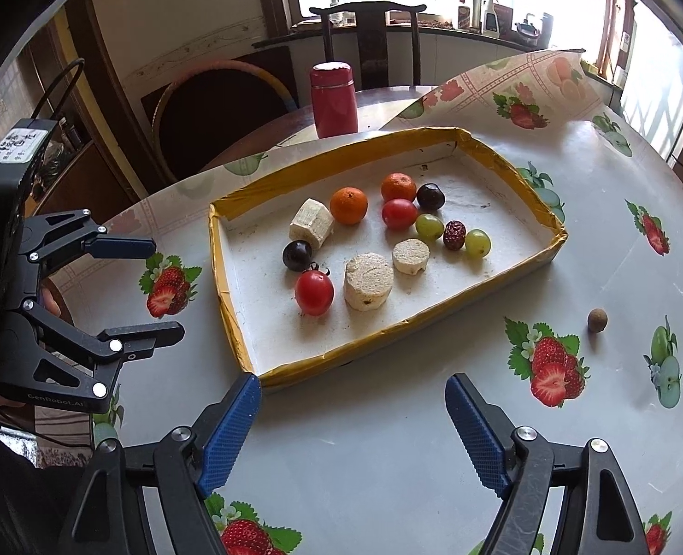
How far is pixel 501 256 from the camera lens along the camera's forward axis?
9.22 inches

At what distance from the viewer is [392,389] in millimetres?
184

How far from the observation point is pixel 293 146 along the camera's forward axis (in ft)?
1.10

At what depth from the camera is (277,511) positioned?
0.14 meters

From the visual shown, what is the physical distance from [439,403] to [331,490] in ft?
0.31

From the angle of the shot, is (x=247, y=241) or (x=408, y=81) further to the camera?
(x=408, y=81)

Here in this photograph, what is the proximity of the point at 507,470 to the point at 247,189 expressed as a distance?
0.944ft

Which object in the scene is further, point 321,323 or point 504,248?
point 504,248

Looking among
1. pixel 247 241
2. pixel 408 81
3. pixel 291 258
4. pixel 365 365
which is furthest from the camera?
pixel 408 81

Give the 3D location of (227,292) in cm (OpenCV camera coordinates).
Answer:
(-8.8, 1.0, 20.6)

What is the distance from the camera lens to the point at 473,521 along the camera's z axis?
0.12 metres

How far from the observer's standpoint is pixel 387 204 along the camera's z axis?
25.2 centimetres

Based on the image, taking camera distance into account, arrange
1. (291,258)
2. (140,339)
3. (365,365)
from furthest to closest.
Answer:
1. (291,258)
2. (365,365)
3. (140,339)

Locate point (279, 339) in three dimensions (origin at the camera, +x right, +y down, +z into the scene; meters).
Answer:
(-0.048, 0.047, 0.212)

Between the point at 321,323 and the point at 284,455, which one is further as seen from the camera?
the point at 321,323

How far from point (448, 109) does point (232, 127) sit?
4.008 feet

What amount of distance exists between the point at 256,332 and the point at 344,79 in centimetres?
37.2

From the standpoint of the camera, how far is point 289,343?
209 mm

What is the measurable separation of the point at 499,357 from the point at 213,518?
24.8cm

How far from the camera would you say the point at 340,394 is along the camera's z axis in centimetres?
18.5

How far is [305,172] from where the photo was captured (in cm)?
27.8

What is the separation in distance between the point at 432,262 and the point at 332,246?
0.300ft

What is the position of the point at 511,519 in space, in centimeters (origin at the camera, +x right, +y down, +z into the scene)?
(3.7, 5.2, 3.6)
